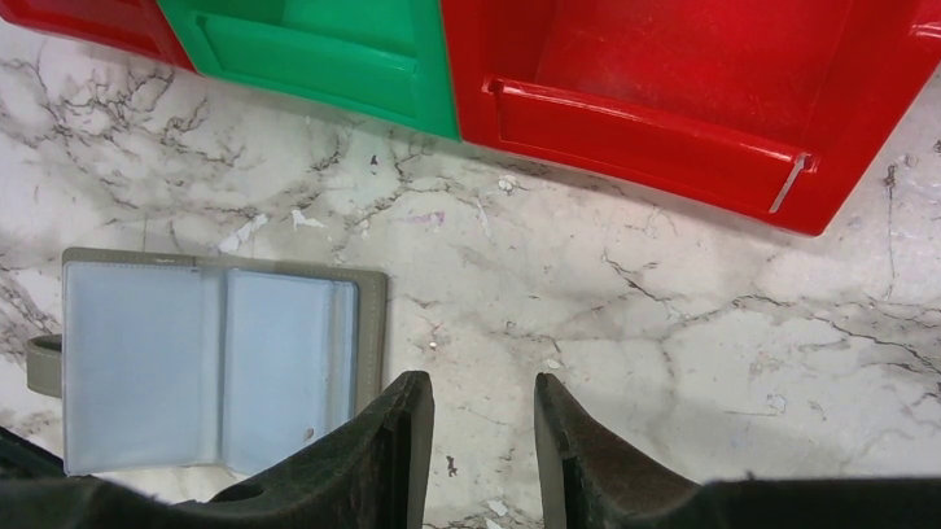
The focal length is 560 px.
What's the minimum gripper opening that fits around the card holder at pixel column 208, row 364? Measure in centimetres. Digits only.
9.9
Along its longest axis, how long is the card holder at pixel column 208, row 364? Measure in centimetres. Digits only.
16.0
